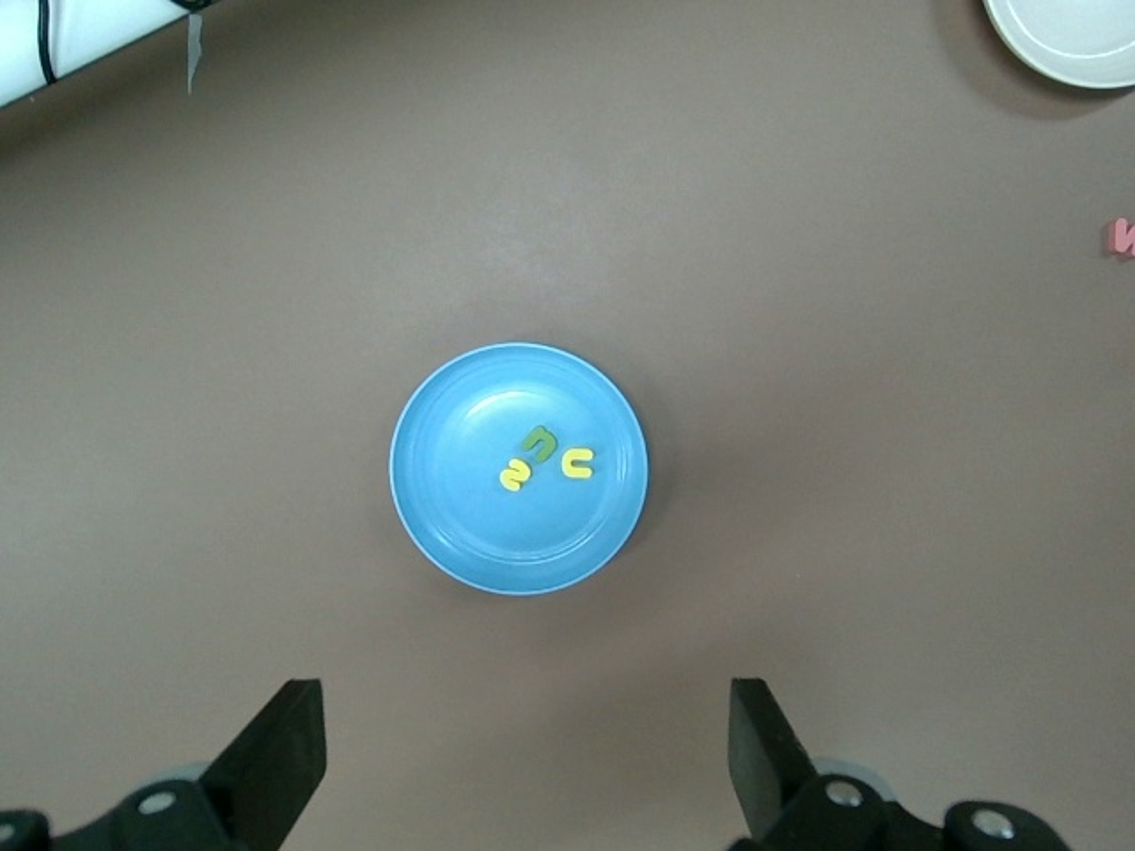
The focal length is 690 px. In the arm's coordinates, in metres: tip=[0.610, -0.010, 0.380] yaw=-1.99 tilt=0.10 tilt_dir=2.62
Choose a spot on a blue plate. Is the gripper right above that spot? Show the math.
Blue plate: at (518, 451)
Spot straight below the gripper: (564, 423)
Gap right in the picture ≈ -0.037 m
Gap up in the picture ≈ -0.021 m
Picture right, in the arm's axes = (cos(yaw), sin(yaw)) = (cos(-1.99), sin(-1.99)) = (-0.407, -0.913)
Picture up, in the arm's axes = (-sin(yaw), cos(yaw)) = (0.913, -0.407)
Move = gap right × picture right + gap up × picture up = -0.037 × (-0.407, -0.913) + (-0.021) × (0.913, -0.407) = (-0.004, 0.042) m
New position = tip + move = (0.610, -0.010) + (-0.004, 0.042) = (0.606, 0.032) m
Distance to move = √((-0.004)² + 0.042²) = 0.042 m
Lined up (within 0.02 m)? 0.042 ≥ 0.02, so no
